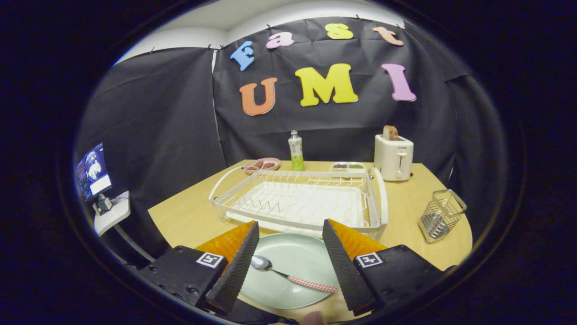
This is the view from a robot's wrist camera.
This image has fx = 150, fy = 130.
[INFO] the light wood-grain table at [180, 216] observed depth: 35 centimeters
[INFO] the dish rack at [298, 198] distance to camera: 42 centimeters
[INFO] depth reading for point [222, 67]: 85 centimeters
